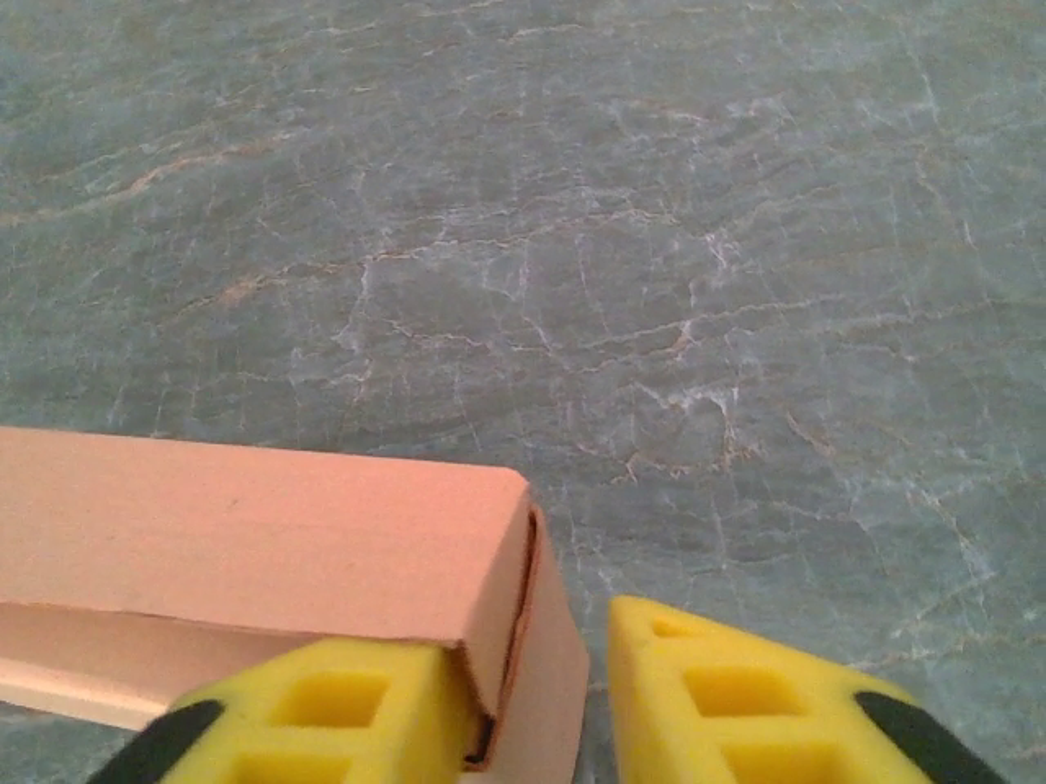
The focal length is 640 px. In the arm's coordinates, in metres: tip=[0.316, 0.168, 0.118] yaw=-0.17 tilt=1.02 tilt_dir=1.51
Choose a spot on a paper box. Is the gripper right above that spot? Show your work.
Paper box: pixel (165, 564)
Spot straight below the gripper: (535, 631)
Offset right in the picture ≈ -0.055 m
Offset up in the picture ≈ 0.009 m
Picture right, in the arm's axes = (cos(yaw), sin(yaw)) = (cos(-0.17), sin(-0.17)) = (0.986, -0.169)
Picture up, in the arm's axes = (-sin(yaw), cos(yaw)) = (0.169, 0.986)
Move = offset right * picture right + offset up * picture up = -0.055 * (0.986, -0.169) + 0.009 * (0.169, 0.986) = (-0.053, 0.018) m
Goal = tip + move = (0.316, 0.168) + (-0.053, 0.018) = (0.263, 0.186) m
Length of the move = sqrt((-0.053)^2 + 0.018^2) = 0.056 m
Lined up (within 0.02 m)? 0.056 >= 0.02, so no
